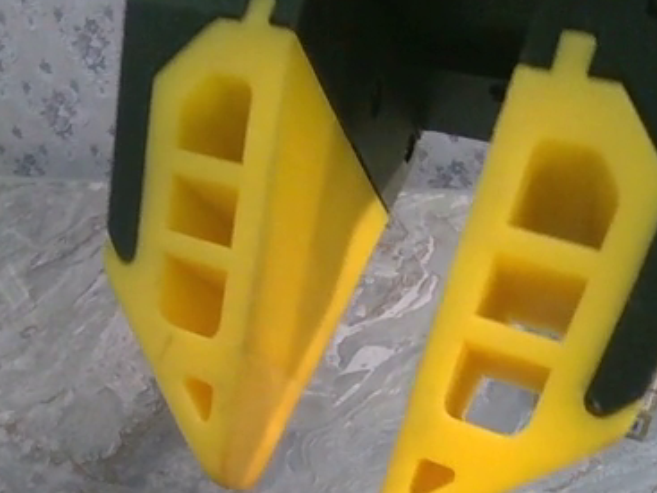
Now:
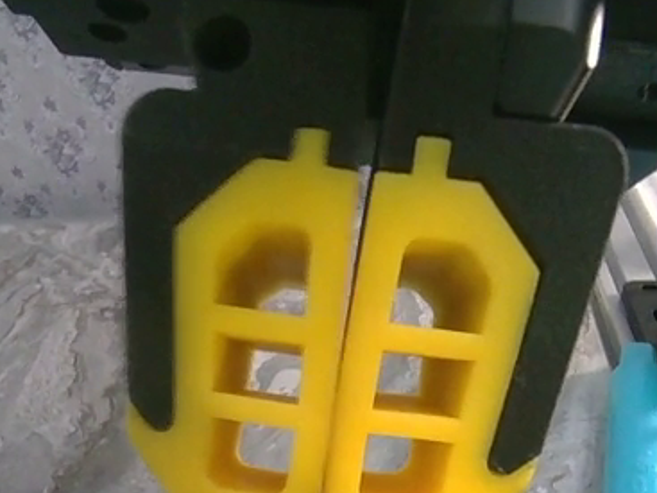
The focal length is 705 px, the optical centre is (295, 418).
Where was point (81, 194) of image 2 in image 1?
hidden
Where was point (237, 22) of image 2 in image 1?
moved
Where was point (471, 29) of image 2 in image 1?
moved
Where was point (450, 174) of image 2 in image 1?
moved
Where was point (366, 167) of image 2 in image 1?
moved
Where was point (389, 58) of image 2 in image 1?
moved
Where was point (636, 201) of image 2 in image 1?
out of view
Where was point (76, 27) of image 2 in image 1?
moved
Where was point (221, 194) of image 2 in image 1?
moved
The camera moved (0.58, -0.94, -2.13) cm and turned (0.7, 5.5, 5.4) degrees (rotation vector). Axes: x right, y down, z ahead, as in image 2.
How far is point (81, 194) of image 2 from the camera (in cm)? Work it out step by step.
In image 1: hidden, so can't triangulate
Depth by eye ≈ 73.4 cm
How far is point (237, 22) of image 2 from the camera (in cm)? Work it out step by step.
In image 1: it moved, so can't triangulate
Depth by eye ≈ 7.3 cm
